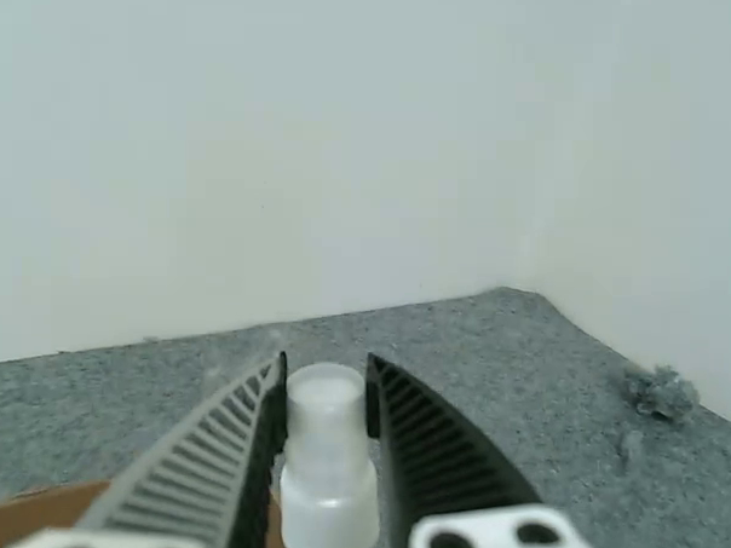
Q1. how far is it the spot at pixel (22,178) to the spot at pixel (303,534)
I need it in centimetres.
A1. 35.1cm

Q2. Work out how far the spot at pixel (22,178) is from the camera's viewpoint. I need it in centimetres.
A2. 37.7cm

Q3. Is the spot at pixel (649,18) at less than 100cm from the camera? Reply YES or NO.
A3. YES

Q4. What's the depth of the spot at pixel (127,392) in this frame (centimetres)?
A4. 42.8cm

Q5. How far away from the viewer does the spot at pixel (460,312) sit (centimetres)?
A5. 68.6cm

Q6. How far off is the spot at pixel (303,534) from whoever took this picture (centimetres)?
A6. 14.1cm

